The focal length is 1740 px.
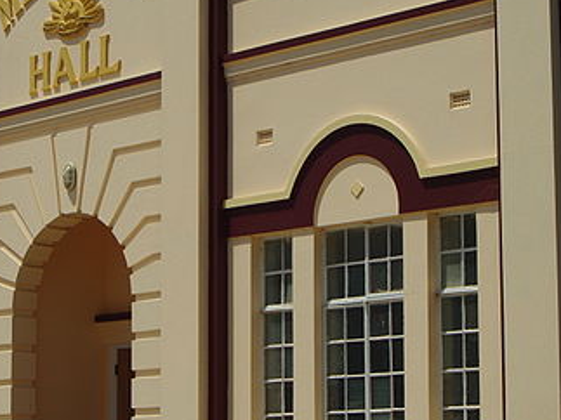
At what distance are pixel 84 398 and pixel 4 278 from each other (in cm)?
172

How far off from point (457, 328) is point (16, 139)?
247 inches

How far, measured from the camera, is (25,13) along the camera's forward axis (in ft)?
61.5

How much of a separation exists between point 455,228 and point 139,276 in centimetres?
375

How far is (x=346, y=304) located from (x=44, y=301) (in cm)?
474

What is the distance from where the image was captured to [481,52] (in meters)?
14.3

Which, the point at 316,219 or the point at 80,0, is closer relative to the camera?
the point at 316,219

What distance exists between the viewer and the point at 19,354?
1840cm

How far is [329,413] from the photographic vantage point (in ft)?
49.8

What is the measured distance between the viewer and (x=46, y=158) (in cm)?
1814

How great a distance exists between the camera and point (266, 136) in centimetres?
1589

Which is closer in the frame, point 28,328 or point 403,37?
point 403,37

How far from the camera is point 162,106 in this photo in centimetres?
1662

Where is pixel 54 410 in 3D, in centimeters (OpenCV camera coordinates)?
(-245, 218, 1879)

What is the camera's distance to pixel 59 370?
18889 mm

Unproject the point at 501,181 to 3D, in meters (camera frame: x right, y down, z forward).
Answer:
(1.73, -0.22, 13.78)

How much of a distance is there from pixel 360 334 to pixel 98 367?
5.16 meters

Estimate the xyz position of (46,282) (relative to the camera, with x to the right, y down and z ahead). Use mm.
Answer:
(-2531, 778, 18721)

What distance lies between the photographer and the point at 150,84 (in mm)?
16940

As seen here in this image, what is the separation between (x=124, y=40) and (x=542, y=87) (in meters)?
5.37
